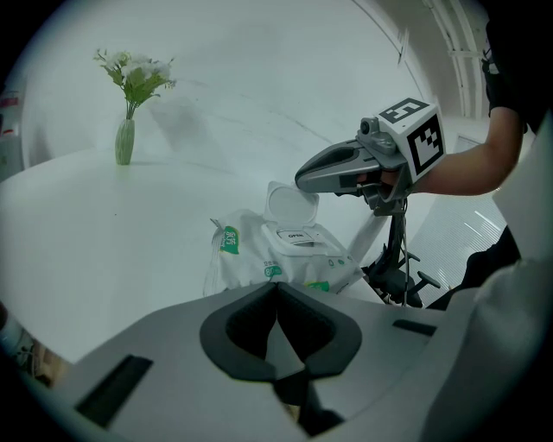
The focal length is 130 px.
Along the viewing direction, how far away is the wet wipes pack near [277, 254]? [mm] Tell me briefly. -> Approximately 131 mm.
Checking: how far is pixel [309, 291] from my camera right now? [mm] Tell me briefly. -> It's roughly 89 mm from the lens.
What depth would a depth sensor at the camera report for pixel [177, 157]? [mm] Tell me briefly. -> Pixel [177, 157] sits about 470 mm away.
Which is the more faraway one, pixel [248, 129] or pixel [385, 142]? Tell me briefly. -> Pixel [248, 129] is farther.
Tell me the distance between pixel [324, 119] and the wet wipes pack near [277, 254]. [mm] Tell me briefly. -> approx 782 mm
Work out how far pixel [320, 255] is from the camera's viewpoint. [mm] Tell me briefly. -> Looks like 144 mm.
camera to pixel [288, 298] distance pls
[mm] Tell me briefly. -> About 88 mm from the camera.
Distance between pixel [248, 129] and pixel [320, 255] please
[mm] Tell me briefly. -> Around 614 mm, point to point.
